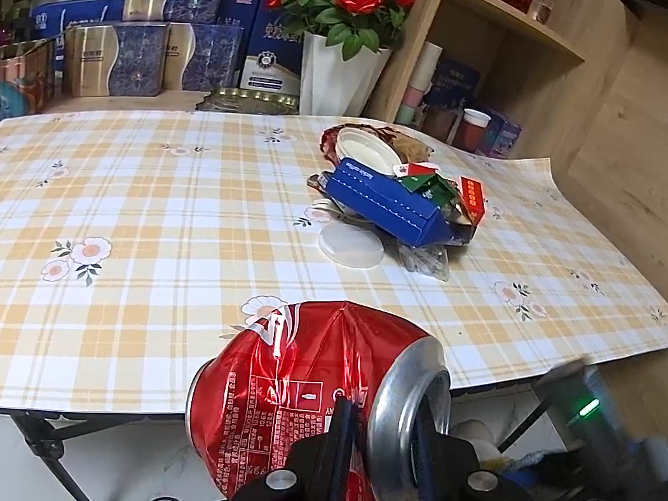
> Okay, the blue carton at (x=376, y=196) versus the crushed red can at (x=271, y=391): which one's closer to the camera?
The crushed red can
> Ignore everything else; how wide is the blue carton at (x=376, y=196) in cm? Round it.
Approx. 4 cm
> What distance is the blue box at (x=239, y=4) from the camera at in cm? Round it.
Approx. 64 cm
